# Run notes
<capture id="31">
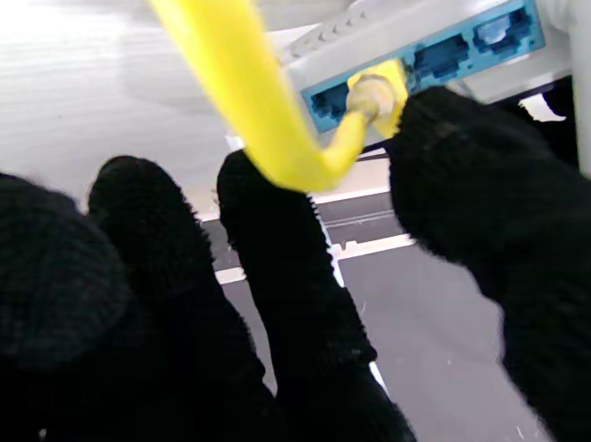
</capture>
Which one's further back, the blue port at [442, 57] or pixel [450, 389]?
Pixel [450, 389].
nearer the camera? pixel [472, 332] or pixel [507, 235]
Pixel [507, 235].
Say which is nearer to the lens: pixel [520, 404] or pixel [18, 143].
Pixel [18, 143].
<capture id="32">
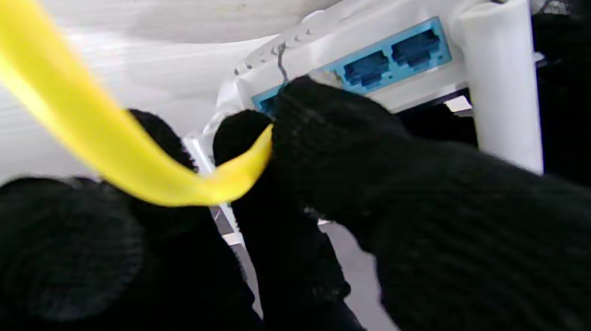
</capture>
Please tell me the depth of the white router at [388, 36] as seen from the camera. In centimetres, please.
11.7 centimetres.
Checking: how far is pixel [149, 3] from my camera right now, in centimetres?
17.6 centimetres.
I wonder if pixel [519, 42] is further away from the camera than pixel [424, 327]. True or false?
True.
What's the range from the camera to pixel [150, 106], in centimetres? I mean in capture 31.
25.5 centimetres.
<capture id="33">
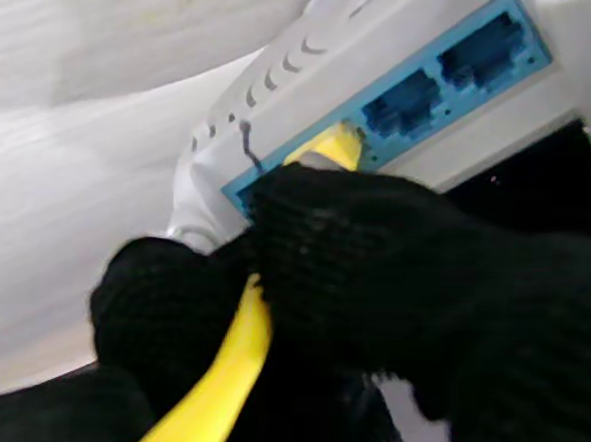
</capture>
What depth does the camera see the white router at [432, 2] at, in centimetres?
11.7 centimetres.
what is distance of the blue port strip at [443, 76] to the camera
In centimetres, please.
12.2 centimetres.
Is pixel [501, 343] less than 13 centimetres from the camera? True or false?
True.
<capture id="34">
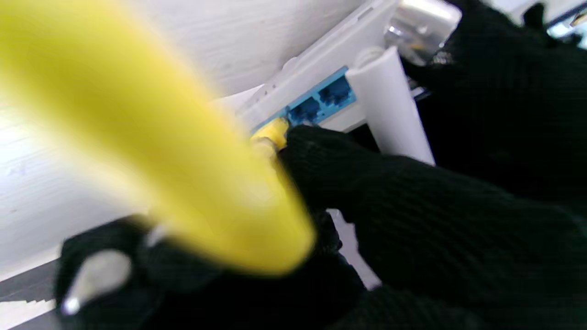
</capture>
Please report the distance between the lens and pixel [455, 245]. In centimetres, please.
5.2 centimetres.
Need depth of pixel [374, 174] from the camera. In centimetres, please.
6.8 centimetres.
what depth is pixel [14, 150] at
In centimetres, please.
13.6 centimetres.
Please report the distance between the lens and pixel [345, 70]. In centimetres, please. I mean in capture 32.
12.6 centimetres.
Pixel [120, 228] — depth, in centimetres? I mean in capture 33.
28.0 centimetres.
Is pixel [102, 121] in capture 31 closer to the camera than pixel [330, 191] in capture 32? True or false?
False.
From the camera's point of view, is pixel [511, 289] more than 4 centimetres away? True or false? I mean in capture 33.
True.
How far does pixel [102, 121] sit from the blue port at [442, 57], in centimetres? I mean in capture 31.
19.2 centimetres.
